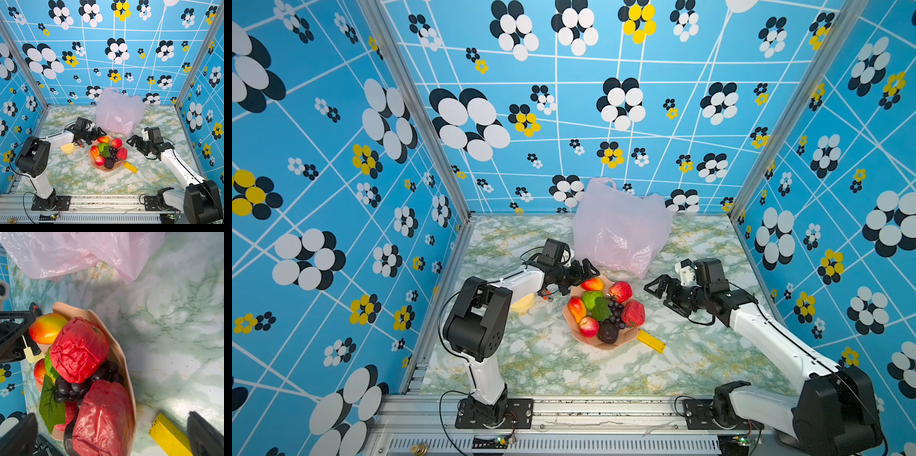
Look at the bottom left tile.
[INFO] the surface at (x=62, y=395) vs the surface at (x=129, y=264) depth delta: 7.9cm
[INFO] the surface at (x=129, y=264)–the green-veined marble tabletop at pixel (x=212, y=307) distance: 9.4cm
[INFO] the green-veined marble tabletop at pixel (x=212, y=307) depth value: 15.5cm
[INFO] depth to the surface at (x=212, y=263): 14.9cm
[INFO] the surface at (x=76, y=302) or the surface at (x=206, y=427) in front: The surface at (x=206, y=427)
[INFO] the surface at (x=212, y=242) camera distance: 14.6cm
[INFO] sensor-to-surface at (x=22, y=245) distance: 19.8cm
